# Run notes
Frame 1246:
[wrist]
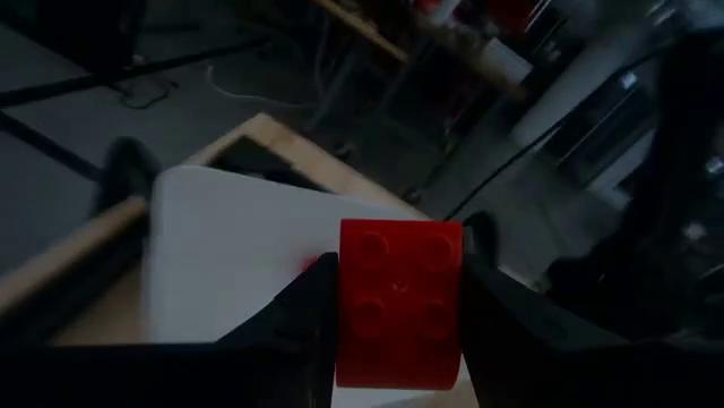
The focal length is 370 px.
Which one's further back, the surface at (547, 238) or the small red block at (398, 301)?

surface at (547, 238)

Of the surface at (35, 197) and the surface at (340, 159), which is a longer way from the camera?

surface at (340, 159)

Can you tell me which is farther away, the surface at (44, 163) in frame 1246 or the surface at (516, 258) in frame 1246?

surface at (516, 258) in frame 1246

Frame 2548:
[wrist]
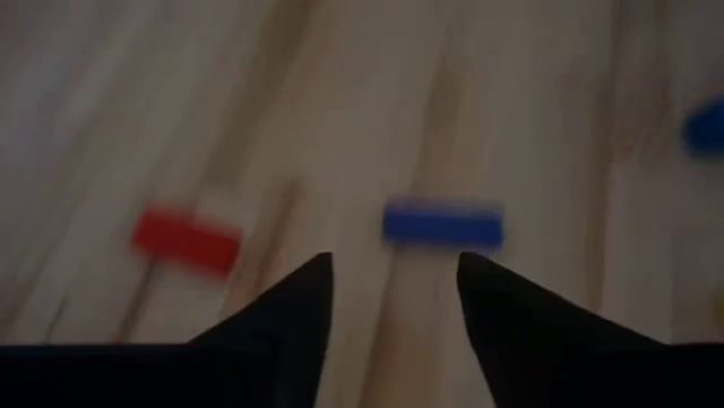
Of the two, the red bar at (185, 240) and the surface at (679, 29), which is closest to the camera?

red bar at (185, 240)

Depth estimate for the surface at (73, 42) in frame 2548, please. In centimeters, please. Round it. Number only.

27

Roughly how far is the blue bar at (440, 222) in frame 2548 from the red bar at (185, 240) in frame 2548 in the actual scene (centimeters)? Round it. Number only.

15

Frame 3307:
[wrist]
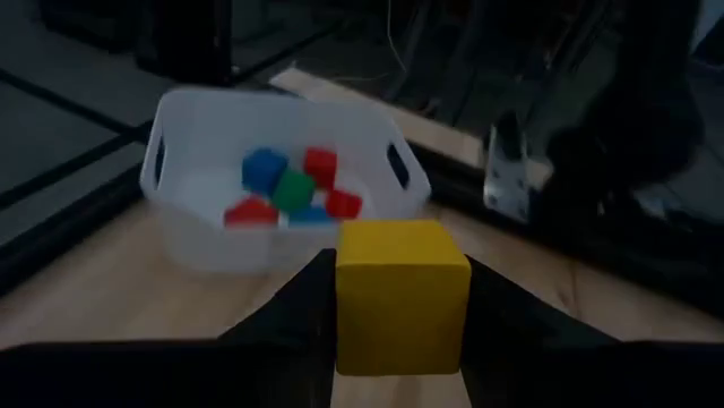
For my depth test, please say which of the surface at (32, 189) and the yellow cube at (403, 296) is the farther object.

surface at (32, 189)

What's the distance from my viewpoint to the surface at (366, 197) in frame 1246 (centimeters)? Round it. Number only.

46

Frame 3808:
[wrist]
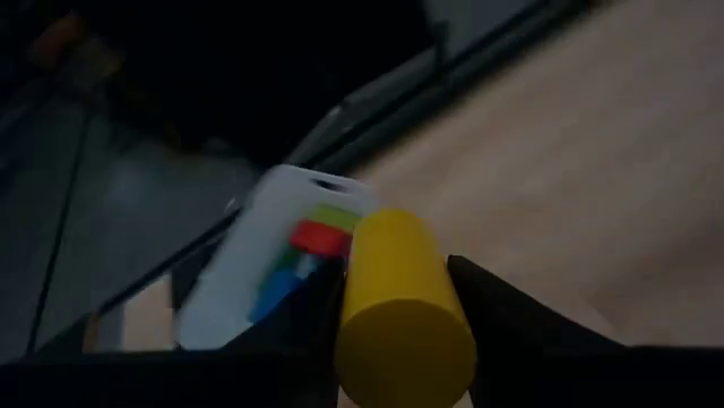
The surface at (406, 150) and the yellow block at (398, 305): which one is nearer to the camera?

yellow block at (398, 305)

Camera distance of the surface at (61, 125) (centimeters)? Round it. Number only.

363

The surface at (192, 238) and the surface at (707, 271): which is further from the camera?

surface at (192, 238)

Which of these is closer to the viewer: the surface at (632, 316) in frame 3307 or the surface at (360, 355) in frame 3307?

surface at (360, 355) in frame 3307

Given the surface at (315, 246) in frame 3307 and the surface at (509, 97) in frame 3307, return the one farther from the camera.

surface at (509, 97) in frame 3307

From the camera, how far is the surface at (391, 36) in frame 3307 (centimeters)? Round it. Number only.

278

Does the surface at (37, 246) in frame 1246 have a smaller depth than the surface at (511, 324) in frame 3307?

No.

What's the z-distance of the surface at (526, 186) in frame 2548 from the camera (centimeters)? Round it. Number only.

26

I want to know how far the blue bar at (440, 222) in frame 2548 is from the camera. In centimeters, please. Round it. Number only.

23

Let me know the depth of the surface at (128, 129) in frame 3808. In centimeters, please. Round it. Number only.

288

